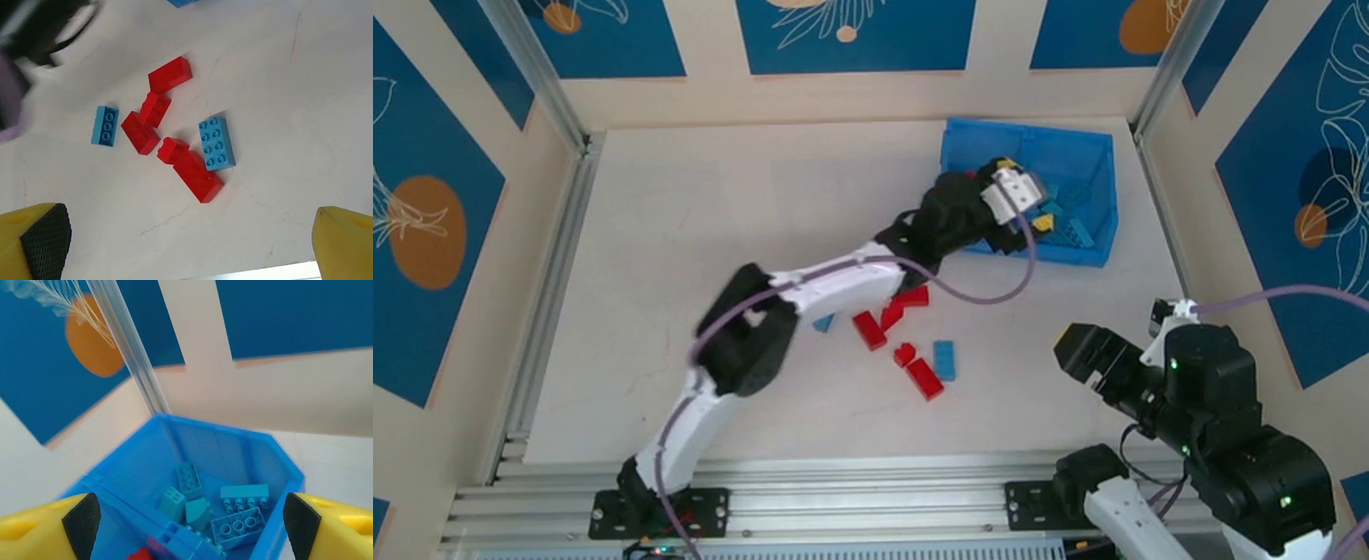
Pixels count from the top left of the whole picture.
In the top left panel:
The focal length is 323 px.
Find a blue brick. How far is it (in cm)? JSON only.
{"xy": [216, 142], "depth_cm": 39.9}
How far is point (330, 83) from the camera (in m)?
0.35
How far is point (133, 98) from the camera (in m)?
0.53
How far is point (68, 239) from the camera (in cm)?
9.5
